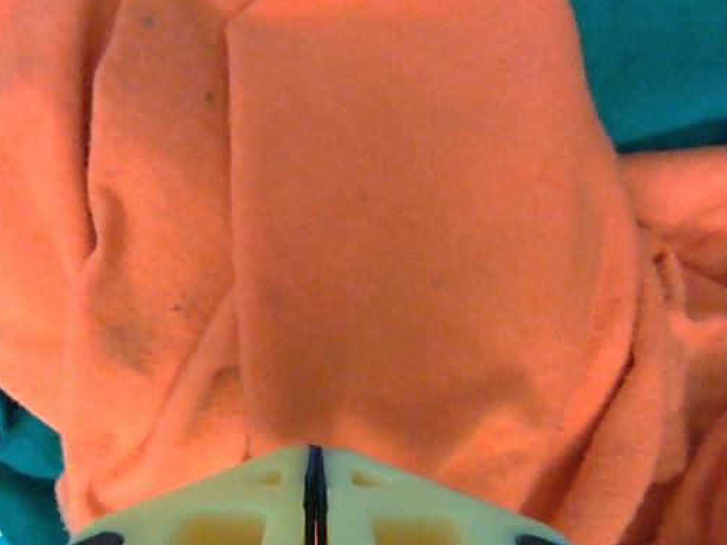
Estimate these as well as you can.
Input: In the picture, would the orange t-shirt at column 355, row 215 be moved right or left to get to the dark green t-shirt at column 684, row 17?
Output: right
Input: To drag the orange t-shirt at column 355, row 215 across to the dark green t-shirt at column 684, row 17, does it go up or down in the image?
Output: up
